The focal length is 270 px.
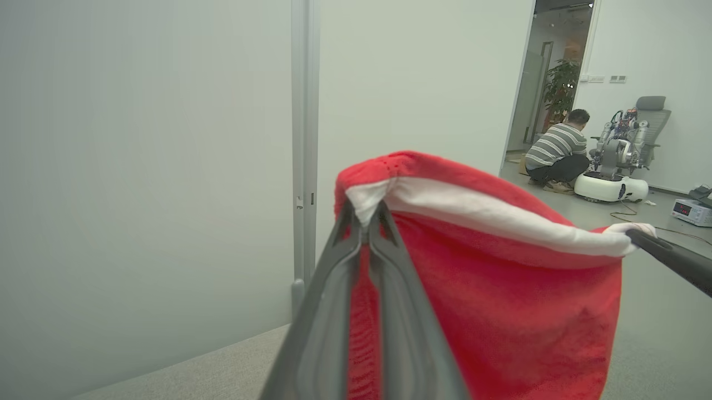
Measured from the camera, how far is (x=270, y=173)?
637 mm

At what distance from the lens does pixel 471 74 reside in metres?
0.933

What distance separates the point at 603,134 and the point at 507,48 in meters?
2.551

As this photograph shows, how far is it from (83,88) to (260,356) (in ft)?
1.689

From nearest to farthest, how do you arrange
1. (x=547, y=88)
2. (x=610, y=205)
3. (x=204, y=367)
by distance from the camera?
1. (x=204, y=367)
2. (x=610, y=205)
3. (x=547, y=88)

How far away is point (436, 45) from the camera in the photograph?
815 mm

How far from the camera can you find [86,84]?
0.415 metres

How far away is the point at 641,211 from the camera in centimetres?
210.2

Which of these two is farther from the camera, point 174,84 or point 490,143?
point 490,143

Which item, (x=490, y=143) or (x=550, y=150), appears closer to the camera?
(x=490, y=143)

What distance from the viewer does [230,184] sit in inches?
23.15

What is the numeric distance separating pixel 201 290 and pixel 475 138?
1.020 metres

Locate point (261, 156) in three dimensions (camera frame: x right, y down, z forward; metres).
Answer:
(-0.214, -0.081, 0.617)

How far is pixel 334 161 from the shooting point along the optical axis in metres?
0.740

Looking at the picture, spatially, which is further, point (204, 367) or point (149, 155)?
point (149, 155)

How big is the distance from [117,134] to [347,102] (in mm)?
492

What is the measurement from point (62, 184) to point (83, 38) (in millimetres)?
239

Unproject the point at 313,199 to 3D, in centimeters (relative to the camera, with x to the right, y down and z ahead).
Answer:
(-11.2, 2.1, 72.4)

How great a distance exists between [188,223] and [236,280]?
7.21 inches

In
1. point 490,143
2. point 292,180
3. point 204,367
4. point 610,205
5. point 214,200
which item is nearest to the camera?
point 204,367

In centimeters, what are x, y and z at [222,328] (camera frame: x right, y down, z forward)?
(-32.5, 33.5, 65.2)

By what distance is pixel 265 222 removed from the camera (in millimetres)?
654

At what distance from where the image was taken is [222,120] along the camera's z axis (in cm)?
55.1
